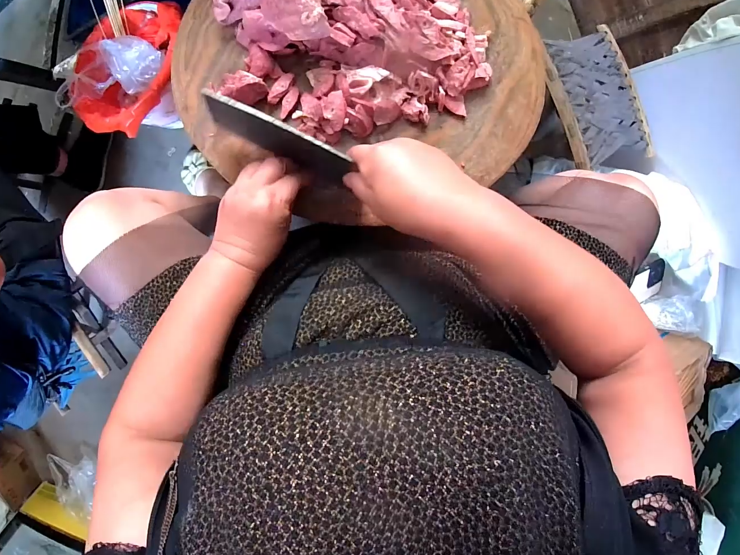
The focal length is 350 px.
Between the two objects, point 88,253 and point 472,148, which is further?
point 472,148

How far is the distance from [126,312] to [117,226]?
93mm

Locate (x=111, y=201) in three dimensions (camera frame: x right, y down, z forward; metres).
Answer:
(-0.277, -0.086, 0.295)

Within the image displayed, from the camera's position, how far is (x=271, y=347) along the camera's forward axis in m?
0.283

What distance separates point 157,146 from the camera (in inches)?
26.53

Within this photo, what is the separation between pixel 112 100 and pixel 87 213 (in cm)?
41.9

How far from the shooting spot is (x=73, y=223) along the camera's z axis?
0.899 feet

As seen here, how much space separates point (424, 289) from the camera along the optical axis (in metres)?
0.319

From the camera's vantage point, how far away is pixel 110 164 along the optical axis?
66.4 centimetres

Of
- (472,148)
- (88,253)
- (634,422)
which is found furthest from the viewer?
(472,148)

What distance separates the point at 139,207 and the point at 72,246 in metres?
0.093

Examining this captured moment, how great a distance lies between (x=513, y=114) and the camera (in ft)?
1.202

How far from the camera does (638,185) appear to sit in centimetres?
34.0

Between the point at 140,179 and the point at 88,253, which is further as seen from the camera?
the point at 140,179

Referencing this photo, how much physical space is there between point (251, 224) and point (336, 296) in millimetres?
104

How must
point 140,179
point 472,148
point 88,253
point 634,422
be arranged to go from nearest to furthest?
point 634,422 → point 88,253 → point 472,148 → point 140,179

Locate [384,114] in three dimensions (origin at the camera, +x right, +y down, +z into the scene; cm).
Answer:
(1.9, -17.8, 35.1)

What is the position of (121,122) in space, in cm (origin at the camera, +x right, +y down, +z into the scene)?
(-41.0, -27.0, 43.4)

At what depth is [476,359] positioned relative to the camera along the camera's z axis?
8.15 inches

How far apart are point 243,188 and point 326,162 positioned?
0.337ft

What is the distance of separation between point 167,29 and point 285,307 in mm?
524

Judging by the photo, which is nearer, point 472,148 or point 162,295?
point 162,295

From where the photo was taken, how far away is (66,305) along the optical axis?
43.8 cm
